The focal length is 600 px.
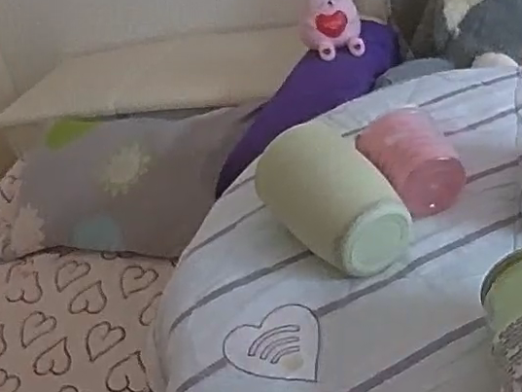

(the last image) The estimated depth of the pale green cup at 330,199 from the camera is 38.8 cm.
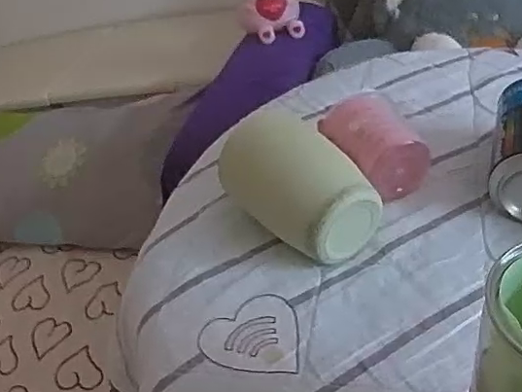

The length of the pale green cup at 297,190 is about 12.5 cm.
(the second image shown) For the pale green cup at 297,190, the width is 7.4 cm.
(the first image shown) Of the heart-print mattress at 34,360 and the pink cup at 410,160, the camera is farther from the heart-print mattress.
